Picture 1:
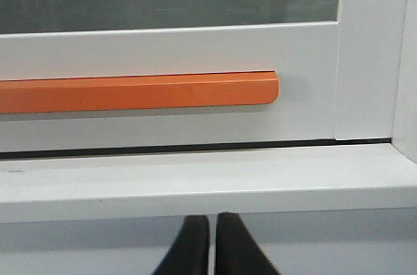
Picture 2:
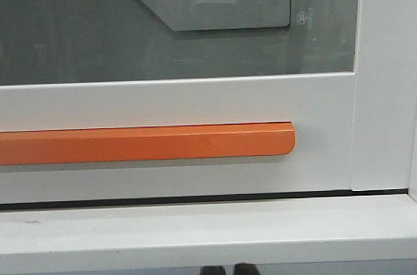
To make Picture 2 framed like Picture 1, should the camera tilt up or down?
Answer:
down
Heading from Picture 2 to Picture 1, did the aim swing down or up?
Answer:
down
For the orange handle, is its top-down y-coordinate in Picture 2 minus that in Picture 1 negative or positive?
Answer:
positive
